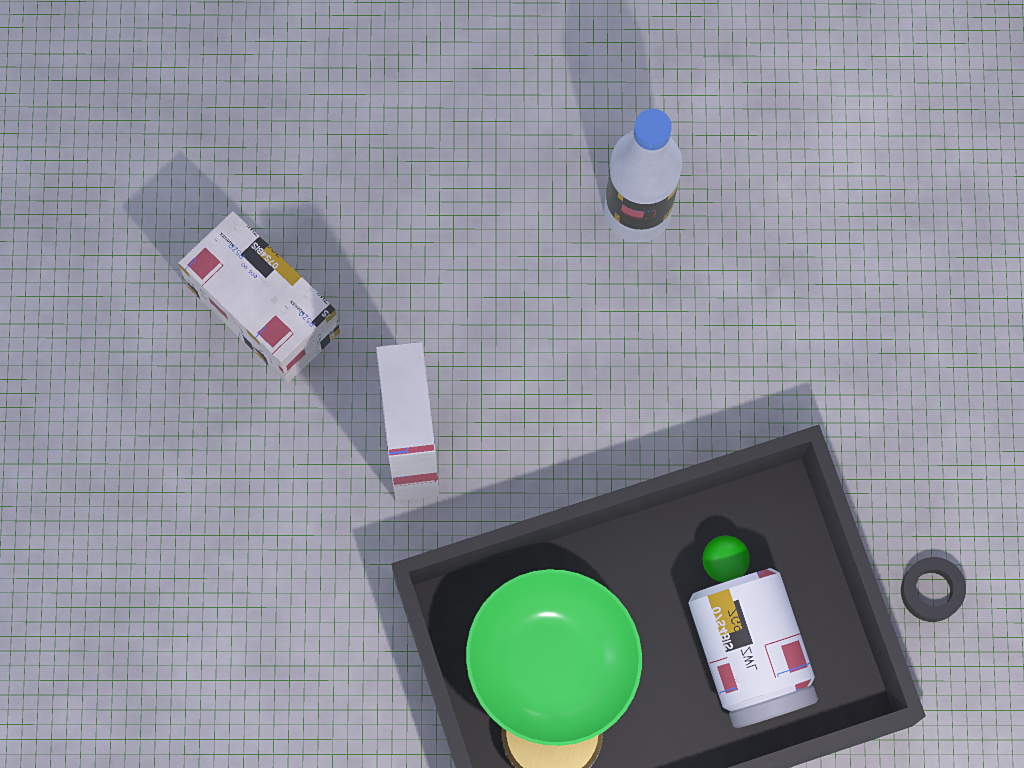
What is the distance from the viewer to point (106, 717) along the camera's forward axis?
2.37 m

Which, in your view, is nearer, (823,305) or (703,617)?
(703,617)

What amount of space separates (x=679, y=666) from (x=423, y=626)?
23.0cm

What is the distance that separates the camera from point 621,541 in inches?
94.56

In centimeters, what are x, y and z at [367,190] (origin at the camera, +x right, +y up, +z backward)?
(-12.9, 17.2, -247.7)

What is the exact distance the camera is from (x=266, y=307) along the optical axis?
93.20 inches

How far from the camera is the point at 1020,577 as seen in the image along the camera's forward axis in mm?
2401

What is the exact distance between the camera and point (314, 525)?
7.892ft

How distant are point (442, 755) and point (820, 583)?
356 mm

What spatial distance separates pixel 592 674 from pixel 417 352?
318mm

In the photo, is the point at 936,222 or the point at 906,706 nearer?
the point at 906,706

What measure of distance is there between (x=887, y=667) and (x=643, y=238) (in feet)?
1.43

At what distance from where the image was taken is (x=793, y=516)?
2.41 meters

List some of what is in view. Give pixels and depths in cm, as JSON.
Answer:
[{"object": "bottle", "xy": [643, 179], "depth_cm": 231.5}, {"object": "bowl", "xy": [554, 657], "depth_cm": 233.7}]

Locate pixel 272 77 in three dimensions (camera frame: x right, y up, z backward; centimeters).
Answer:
(-21.5, 27.5, -250.0)

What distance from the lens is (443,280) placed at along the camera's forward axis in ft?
8.06

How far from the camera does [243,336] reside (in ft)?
7.93
